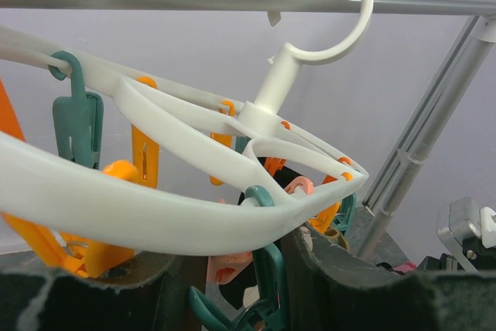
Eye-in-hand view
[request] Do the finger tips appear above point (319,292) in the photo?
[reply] Yes
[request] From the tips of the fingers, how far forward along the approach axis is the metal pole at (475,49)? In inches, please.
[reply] 7.5 in
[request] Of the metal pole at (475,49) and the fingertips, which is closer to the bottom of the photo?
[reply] The fingertips
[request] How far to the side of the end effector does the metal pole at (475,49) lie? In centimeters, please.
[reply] Right by 21.6 cm
